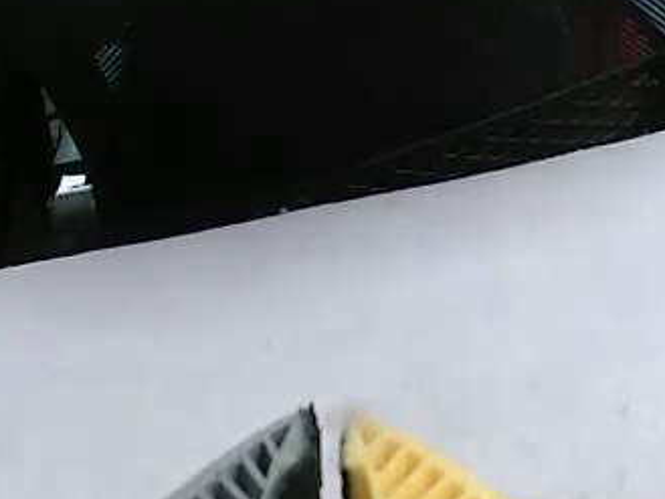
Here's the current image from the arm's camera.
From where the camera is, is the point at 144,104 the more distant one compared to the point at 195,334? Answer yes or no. Yes.
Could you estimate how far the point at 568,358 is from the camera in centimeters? 35.2 cm.
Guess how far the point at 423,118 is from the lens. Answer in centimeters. 66.8 cm.
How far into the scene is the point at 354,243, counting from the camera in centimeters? 43.1 cm.
